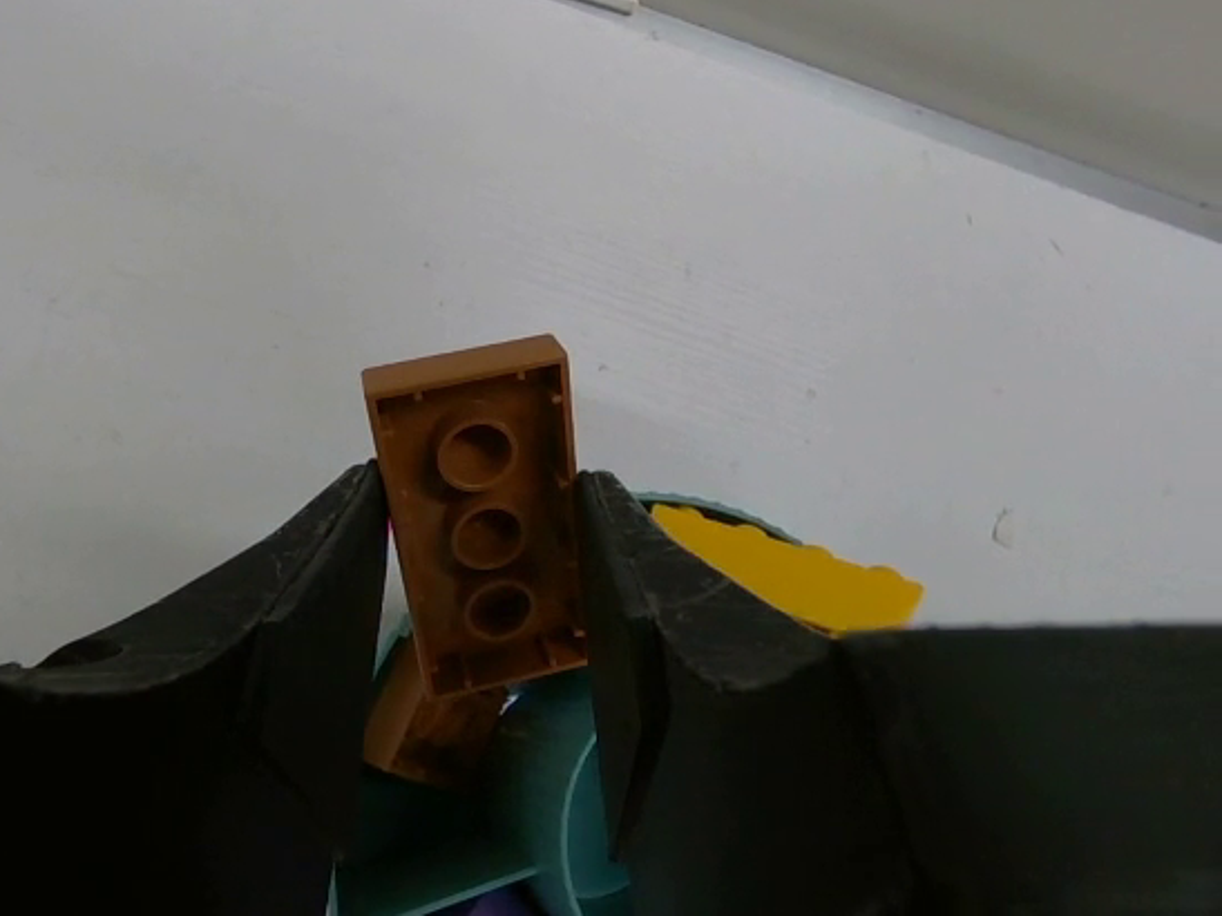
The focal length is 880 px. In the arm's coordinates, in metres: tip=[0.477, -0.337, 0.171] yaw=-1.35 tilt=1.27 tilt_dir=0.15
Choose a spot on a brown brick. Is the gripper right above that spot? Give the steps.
Brown brick: at (481, 514)
Where the gripper would land: (479, 487)
Gap right in the picture ≈ 0.000 m
Gap up in the picture ≈ -0.005 m
Picture right, in the arm's axes = (cos(yaw), sin(yaw)) = (cos(-1.35), sin(-1.35)) = (0.219, -0.976)
Picture up, in the arm's axes = (-sin(yaw), cos(yaw)) = (0.976, 0.219)
Move = gap right · picture right + gap up · picture up = 0.000 · (0.219, -0.976) + (-0.005) · (0.976, 0.219) = (-0.005, -0.001) m
Target = tip + move = (0.477, -0.337) + (-0.005, -0.001) = (0.472, -0.338) m
Distance to move = √((-0.005)² + (-0.001)²) = 0.005 m
Lined up (within 0.02 m)? 0.005 < 0.02, so yes
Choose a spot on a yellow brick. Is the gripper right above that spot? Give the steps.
Yellow brick: at (787, 570)
Where the gripper would land: (479, 487)
Gap right in the picture ≈ 0.079 m
Gap up in the picture ≈ -0.005 m
Picture right, in the arm's axes = (cos(yaw), sin(yaw)) = (cos(-1.35), sin(-1.35)) = (0.219, -0.976)
Picture up, in the arm's axes = (-sin(yaw), cos(yaw)) = (0.976, 0.219)
Move = gap right · picture right + gap up · picture up = 0.079 · (0.219, -0.976) + (-0.005) · (0.976, 0.219) = (0.012, -0.078) m
Target = tip + move = (0.477, -0.337) + (0.012, -0.078) = (0.489, -0.415) m
Distance to move = √(0.012² + (-0.078)²) = 0.079 m
Lined up (within 0.02 m)? 0.079 ≥ 0.02, so no
